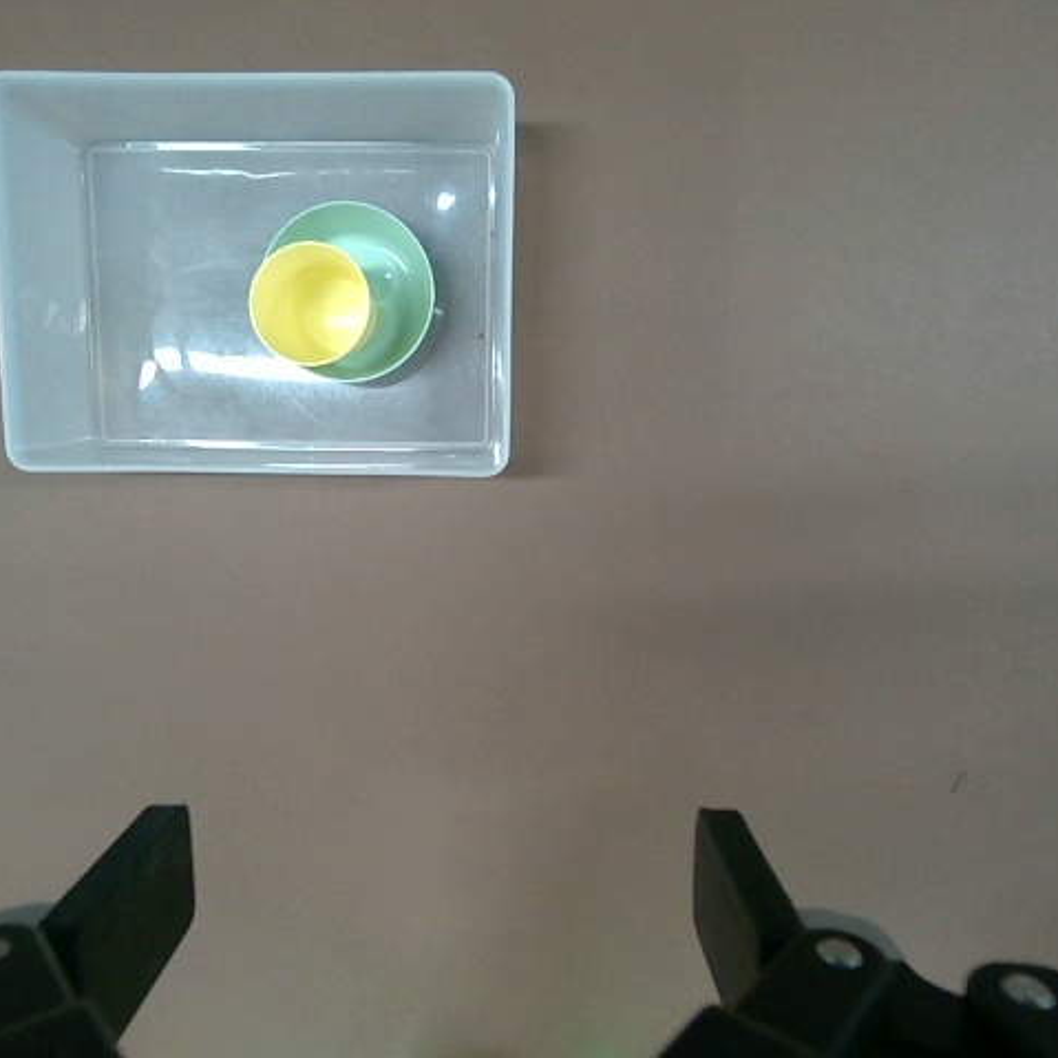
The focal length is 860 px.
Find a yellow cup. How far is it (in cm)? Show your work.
Location: (310, 297)
Opposite edges: (311, 241), (311, 365)
Apparent span = 365 - 241 = 124 px
Real span ~ 7.6 cm
Depth = focal length * real span / apparent span = 860 * 7.6 / 124 = 52.7 cm
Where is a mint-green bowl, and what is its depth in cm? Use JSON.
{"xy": [389, 252], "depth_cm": 59.4}
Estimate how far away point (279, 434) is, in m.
0.64
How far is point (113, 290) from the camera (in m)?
0.62
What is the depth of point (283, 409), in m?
0.63
